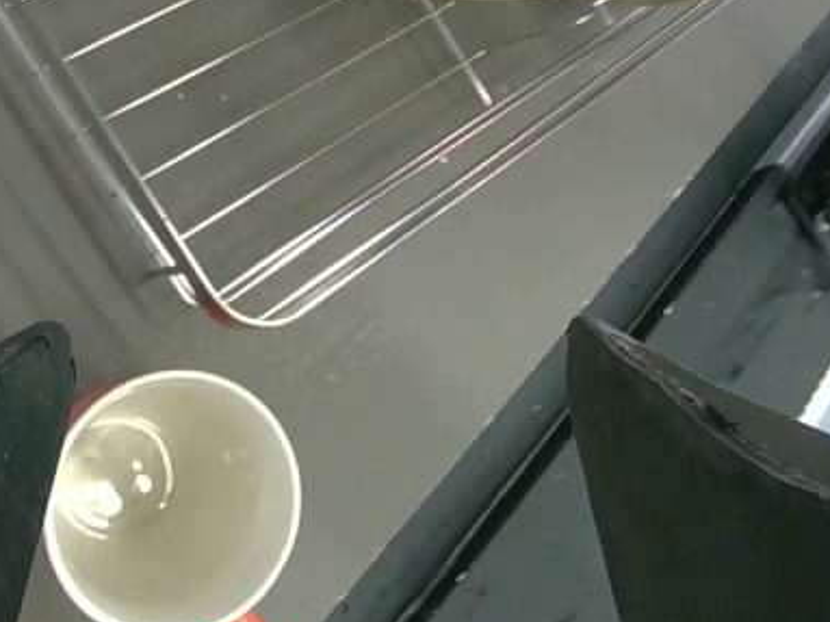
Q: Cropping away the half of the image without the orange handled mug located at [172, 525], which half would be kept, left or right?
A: left
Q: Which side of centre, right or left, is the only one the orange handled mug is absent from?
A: right
